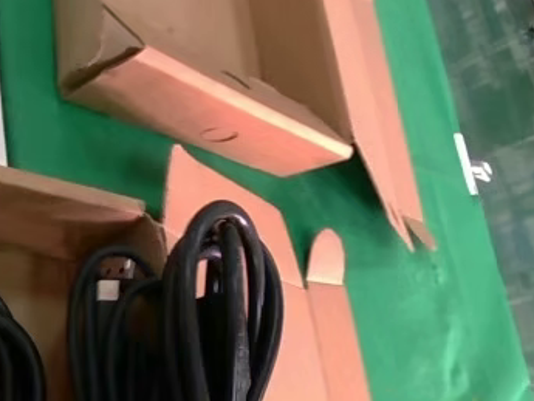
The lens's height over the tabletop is 21cm.
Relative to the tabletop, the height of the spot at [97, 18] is 4cm.
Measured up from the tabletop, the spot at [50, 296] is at 0cm.
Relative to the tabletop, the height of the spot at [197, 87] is 5cm.
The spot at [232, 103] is 5cm above the tabletop.
